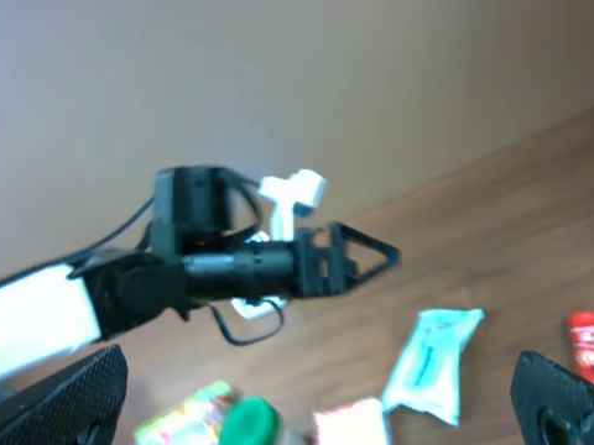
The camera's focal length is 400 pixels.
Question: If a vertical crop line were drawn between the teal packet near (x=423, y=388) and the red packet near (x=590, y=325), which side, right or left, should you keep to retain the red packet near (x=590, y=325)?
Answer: Right.

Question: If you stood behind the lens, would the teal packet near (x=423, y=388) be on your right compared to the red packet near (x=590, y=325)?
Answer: No.

